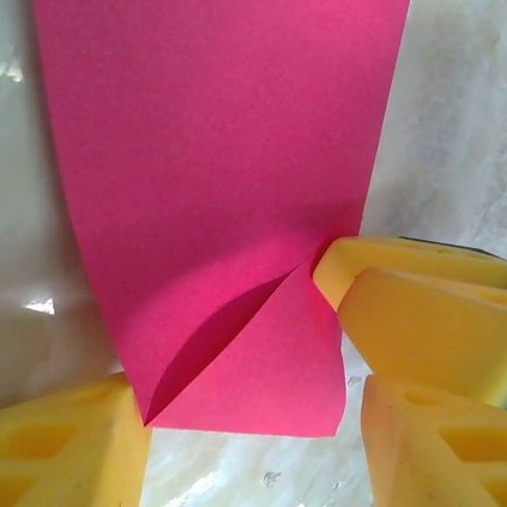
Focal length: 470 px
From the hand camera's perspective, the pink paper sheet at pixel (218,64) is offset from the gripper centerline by 6.0 centimeters up.
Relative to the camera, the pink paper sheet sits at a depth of 8.7 centimeters.
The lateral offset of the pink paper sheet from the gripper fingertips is 0.8 centimeters to the left.
